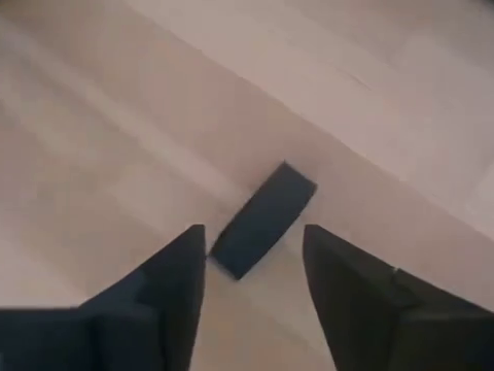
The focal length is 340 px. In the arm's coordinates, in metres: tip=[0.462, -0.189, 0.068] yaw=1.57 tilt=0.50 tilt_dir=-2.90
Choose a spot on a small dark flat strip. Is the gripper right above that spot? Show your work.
Small dark flat strip: pixel (261, 218)
Going straight down, the gripper lands at: (252, 236)
Offset right in the image ≈ 0.004 m
Offset up in the image ≈ 0.008 m
Image right, in the arm's axes = (cos(yaw), sin(yaw)) = (cos(1.57), sin(1.57)) = (0.001, 1.000)
Image up, in the arm's axes = (-sin(yaw), cos(yaw)) = (-1.000, 0.001)
Move = offset right × image right + offset up × image up = 0.004 × (0.001, 1.000) + 0.008 × (-1.000, 0.001) = (-0.008, 0.004) m
New position = tip + move = (0.462, -0.189) + (-0.008, 0.004) = (0.454, -0.185) m
Length of the move = √((-0.008)² + 0.004²) = 0.009 m
Lined up (within 0.02 m)? 0.009 < 0.02, so yes
